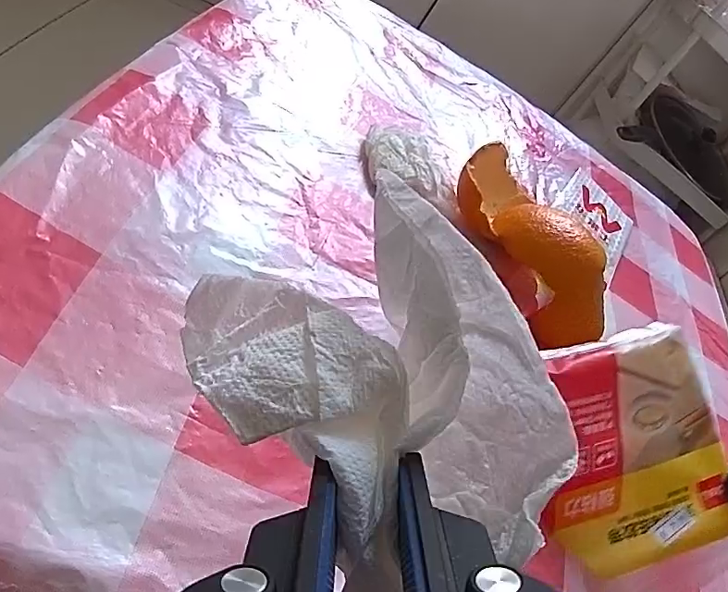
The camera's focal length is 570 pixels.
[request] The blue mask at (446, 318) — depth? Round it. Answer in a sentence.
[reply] I don't see the blue mask anywhere in the frame.
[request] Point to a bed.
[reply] I don't see any bed in this image.
[request] Give me the depth of the spot at (84, 378). Round it. Tell me briefly.
[reply] 17 cm.
[request] Where in the image do you see a white crumpled paper towel, and how far from the camera (in cm)?
[reply] (364, 393), 12 cm
[request] How long would a straight line from the spot at (566, 545) to the spot at (289, 531) be? Round it. Tell me briefly.
[reply] roughly 18 cm
